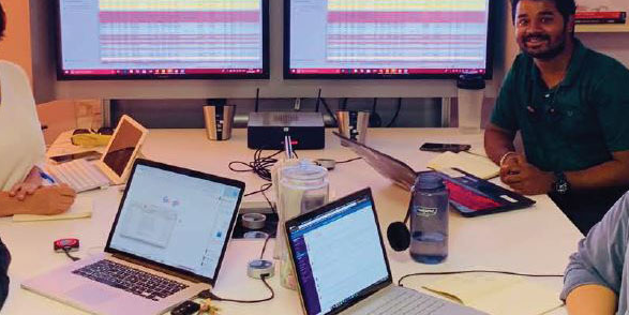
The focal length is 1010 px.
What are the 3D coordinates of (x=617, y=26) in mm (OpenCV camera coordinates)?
(1090, -472, 3667)

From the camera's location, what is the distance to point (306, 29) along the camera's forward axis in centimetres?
344

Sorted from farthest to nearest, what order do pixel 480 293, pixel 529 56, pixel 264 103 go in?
pixel 264 103
pixel 529 56
pixel 480 293

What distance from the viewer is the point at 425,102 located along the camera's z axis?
12.4ft

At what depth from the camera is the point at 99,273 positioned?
2111 mm

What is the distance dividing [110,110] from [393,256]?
5.71 feet

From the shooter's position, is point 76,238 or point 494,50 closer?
point 76,238

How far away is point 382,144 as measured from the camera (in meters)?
3.36

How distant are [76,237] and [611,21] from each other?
86.4 inches

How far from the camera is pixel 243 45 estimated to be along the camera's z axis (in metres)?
3.45

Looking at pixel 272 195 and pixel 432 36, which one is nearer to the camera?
pixel 272 195

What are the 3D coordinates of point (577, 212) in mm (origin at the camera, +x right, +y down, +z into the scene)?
(767, 162, 2969)

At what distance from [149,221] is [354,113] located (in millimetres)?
1314

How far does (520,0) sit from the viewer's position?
3.09 metres

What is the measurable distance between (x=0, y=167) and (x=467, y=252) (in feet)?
4.21

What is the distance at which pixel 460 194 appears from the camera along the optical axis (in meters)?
2.69

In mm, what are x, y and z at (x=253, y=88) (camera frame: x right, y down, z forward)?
(-215, -243, 3534)

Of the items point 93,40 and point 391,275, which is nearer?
point 391,275

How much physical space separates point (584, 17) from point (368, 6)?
818 millimetres

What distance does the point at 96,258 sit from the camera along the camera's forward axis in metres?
2.21

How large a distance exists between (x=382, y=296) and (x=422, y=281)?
0.43ft

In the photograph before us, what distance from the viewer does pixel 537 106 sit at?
3.10 meters

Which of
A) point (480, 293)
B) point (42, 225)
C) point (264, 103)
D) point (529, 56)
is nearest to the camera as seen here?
point (480, 293)
